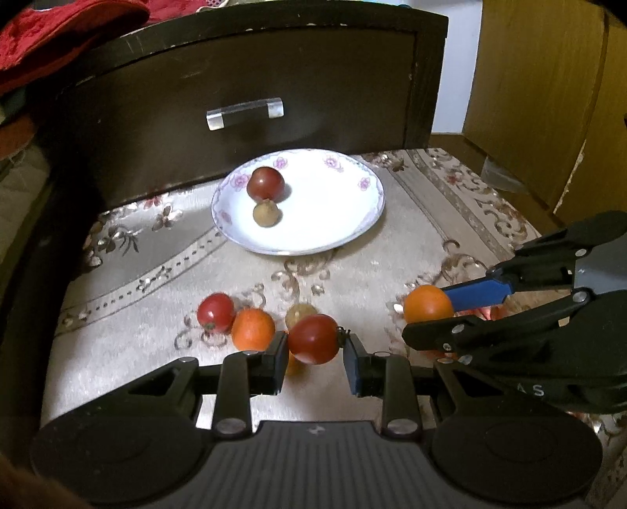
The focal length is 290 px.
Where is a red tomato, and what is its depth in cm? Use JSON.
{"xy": [314, 339], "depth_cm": 13.8}
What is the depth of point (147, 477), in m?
0.040
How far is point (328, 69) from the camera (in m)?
0.287
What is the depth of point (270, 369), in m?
0.104
